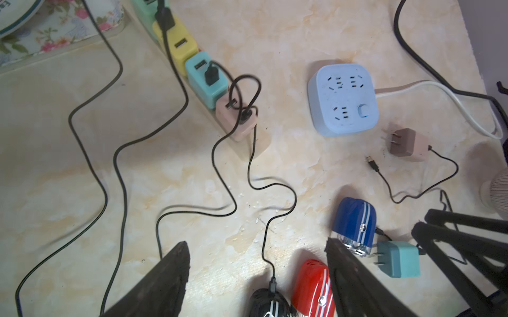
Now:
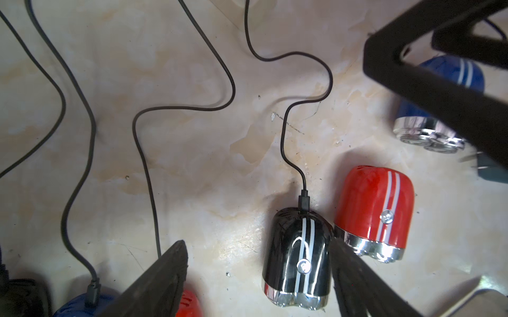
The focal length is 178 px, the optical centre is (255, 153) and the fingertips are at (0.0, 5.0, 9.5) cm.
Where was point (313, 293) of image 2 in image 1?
out of view
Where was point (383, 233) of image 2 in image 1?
[319, 313]
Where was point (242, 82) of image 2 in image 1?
[239, 196]
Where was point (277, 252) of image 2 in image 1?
out of view
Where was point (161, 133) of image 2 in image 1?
[176, 227]
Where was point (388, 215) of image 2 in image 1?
[322, 300]
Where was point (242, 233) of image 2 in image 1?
[226, 307]
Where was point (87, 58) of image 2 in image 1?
[130, 167]
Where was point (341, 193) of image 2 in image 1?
[297, 278]
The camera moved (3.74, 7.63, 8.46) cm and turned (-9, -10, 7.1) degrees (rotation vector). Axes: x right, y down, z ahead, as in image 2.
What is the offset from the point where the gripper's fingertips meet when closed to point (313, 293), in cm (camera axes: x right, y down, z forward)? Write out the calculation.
Match in image 1: out of view, so can't triangulate
Depth by eye ~ 13.5 cm
Right of the camera ~ 4.4 cm
Down from the camera ~ 10.0 cm
Offset = (right, down, depth) - fingertips = (4.4, 10.0, 13.5) - (0.0, 5.0, 9.5) = (4.4, 5.0, 4.0) cm
Would closing now pinch that exact spot? no
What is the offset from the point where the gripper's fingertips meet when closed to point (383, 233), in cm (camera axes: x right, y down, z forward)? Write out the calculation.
Match in image 1: (319, 313)
Lens distortion: small, but non-square pixels can throw off triangulation
Depth by eye ~ 13.6 cm
Right of the camera ~ 9.8 cm
Down from the camera ~ 5.8 cm
Offset = (right, down, depth) - fingertips = (9.8, 5.8, 13.6) - (0.0, 5.0, 9.5) = (9.8, 0.8, 4.1) cm
Would closing now pinch that exact spot? no
